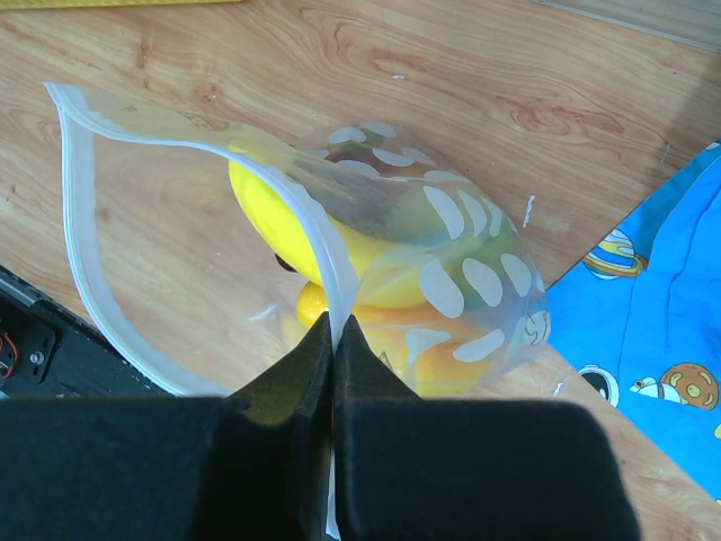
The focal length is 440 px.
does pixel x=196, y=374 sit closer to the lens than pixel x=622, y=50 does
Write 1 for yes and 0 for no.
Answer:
0
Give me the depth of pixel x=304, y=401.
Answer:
Approx. 7.7 cm
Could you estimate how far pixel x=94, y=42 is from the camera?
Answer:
Approx. 45.4 cm
